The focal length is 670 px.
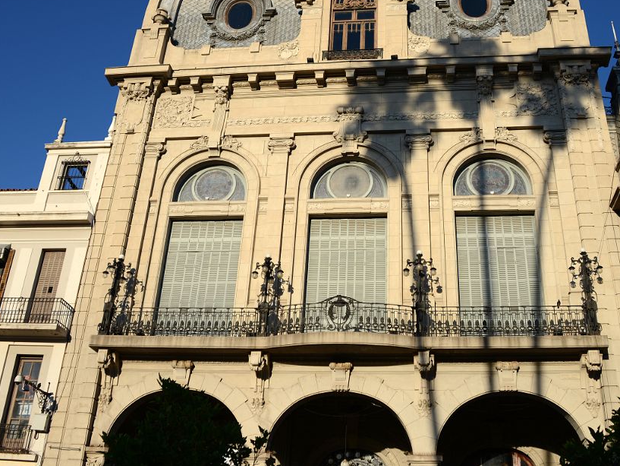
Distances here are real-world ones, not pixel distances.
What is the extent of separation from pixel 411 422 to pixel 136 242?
9360 millimetres

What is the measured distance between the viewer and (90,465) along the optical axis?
56.2 feet

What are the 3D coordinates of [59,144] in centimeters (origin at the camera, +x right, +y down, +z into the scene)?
(-810, -286, 2210)

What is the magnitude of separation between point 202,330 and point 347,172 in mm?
6287

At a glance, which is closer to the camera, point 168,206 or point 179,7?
point 168,206

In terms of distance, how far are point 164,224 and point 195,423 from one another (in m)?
9.07

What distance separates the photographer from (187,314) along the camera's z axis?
60.4ft

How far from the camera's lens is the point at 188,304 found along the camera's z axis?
19.1 m

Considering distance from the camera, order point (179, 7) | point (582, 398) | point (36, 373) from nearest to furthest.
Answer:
point (582, 398) → point (36, 373) → point (179, 7)

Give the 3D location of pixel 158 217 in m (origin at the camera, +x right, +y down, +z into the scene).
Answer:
(-4.51, -0.48, 20.23)

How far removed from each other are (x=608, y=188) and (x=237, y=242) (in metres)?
10.6

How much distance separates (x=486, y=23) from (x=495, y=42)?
108 cm

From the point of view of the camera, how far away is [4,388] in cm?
1902

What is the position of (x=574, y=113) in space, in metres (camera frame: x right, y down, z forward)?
(7.76, -3.50, 19.08)

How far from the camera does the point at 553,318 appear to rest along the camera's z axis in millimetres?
16783

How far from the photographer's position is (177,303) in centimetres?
1918

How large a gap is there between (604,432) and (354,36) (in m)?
13.9

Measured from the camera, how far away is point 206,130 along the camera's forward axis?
69.1 feet

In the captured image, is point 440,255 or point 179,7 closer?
point 440,255

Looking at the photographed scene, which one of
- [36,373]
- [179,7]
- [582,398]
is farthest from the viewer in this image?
[179,7]

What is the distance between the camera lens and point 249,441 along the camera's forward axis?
16.3 metres

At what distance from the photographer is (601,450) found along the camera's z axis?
1212 cm

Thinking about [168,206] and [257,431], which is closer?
[257,431]
